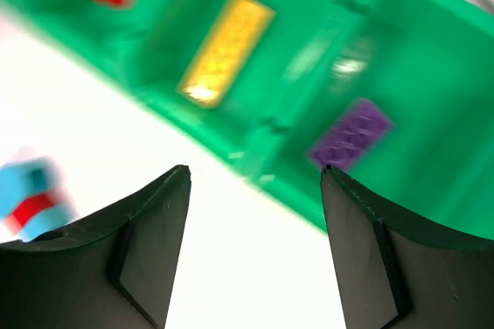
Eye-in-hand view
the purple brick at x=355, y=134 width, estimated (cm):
3.2
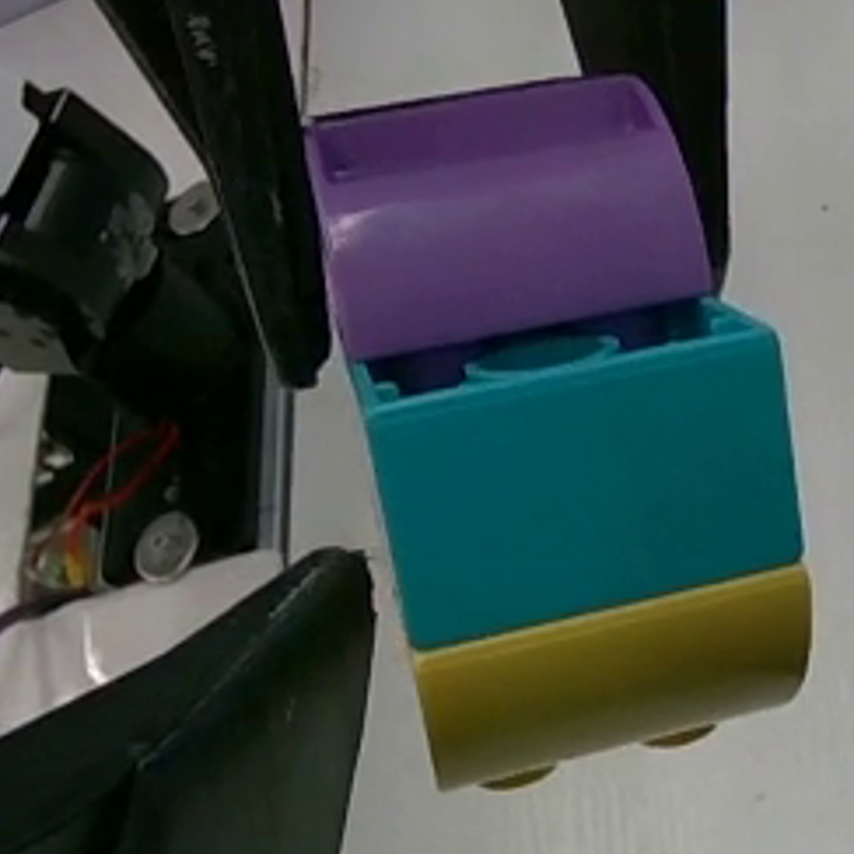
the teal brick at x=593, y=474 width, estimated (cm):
2.2
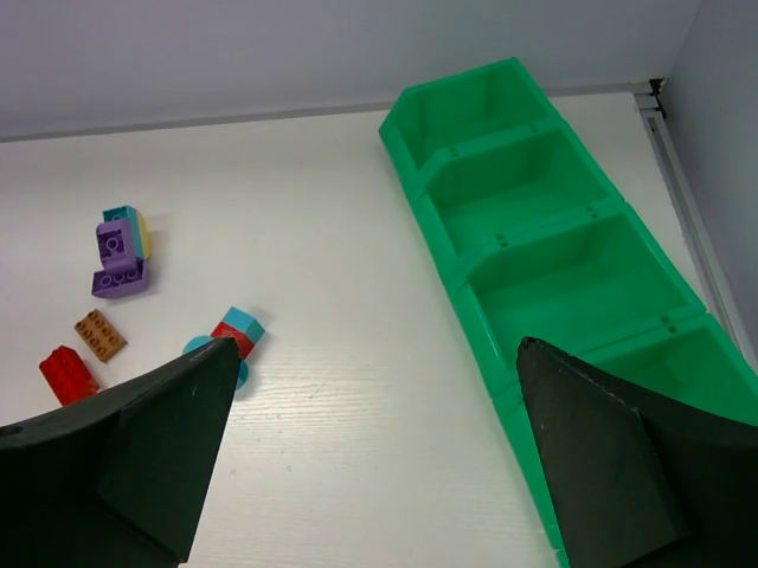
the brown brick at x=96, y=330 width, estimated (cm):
3.2
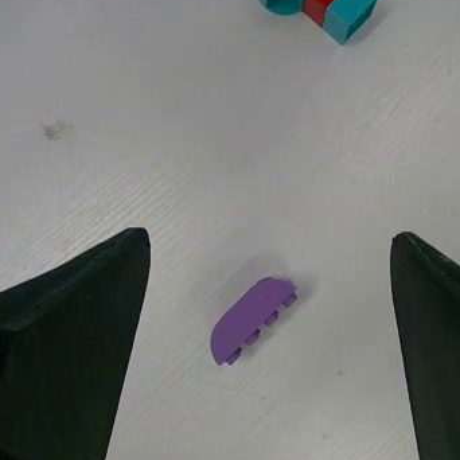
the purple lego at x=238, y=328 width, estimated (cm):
1.9
